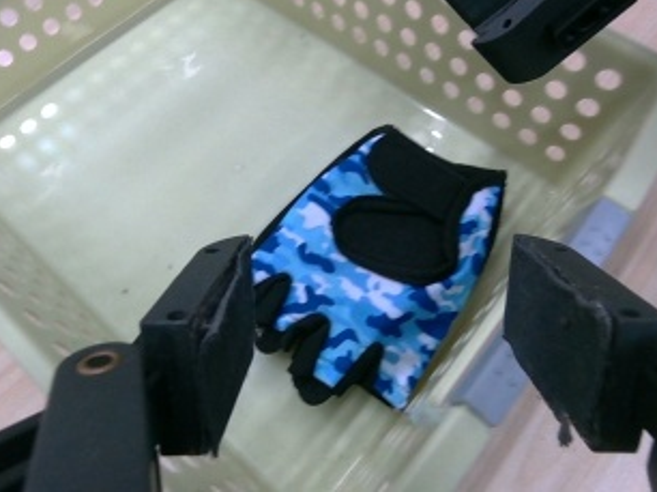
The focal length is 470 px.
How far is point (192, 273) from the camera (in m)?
0.083
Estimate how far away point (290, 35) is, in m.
0.281
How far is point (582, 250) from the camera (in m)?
0.135
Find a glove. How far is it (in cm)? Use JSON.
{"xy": [372, 250], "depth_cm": 19.9}
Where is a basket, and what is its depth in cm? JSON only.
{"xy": [125, 110], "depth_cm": 25.9}
